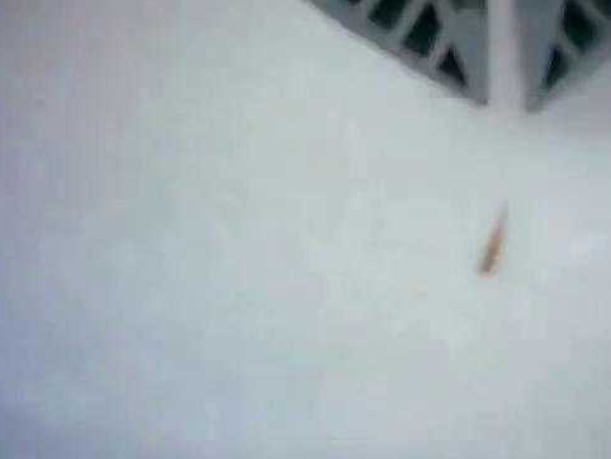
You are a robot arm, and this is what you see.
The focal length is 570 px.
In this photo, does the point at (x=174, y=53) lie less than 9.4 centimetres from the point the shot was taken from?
No.
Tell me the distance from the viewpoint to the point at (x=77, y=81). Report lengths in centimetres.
12.9
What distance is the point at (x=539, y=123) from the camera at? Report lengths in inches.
5.1
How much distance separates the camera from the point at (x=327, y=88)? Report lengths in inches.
5.1
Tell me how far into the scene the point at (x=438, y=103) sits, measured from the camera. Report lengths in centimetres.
13.0
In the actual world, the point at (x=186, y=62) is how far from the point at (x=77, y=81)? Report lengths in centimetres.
2.5
